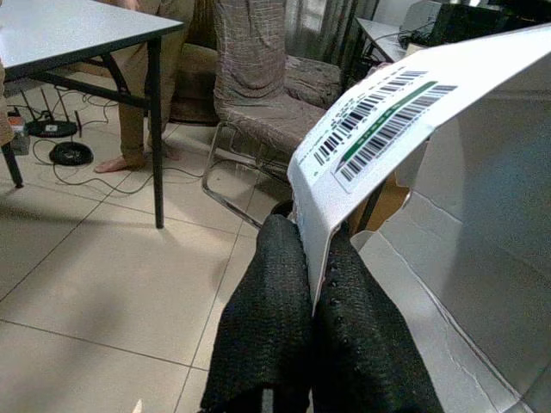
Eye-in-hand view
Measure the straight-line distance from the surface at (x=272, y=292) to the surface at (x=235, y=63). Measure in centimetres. 124.7 centimetres
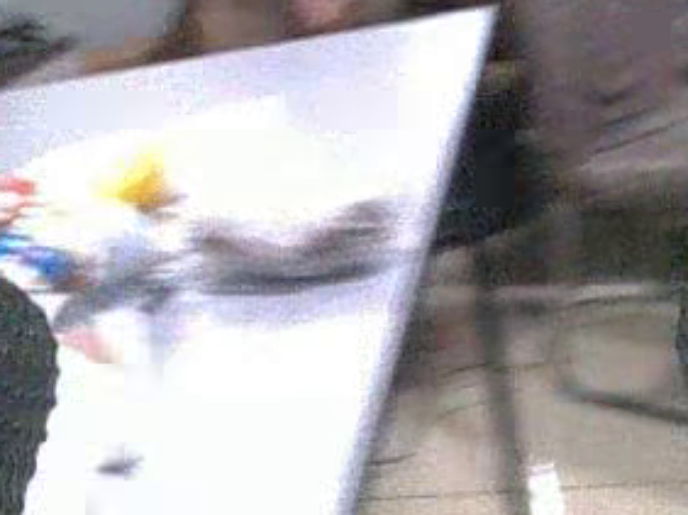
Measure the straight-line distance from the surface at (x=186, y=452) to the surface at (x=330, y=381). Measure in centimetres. 7.2 centimetres
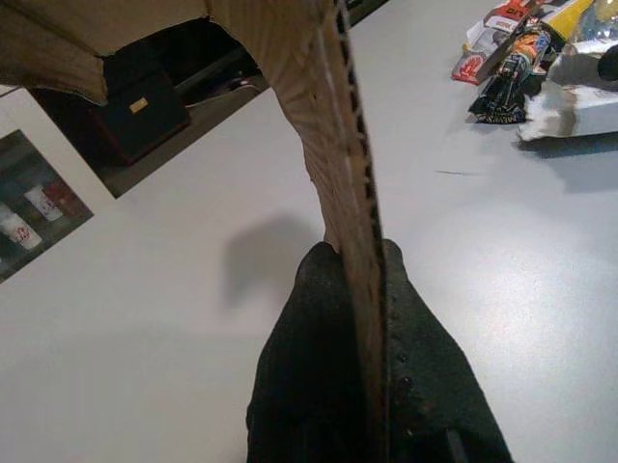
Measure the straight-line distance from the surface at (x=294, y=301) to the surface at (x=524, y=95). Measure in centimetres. 31.3 centimetres
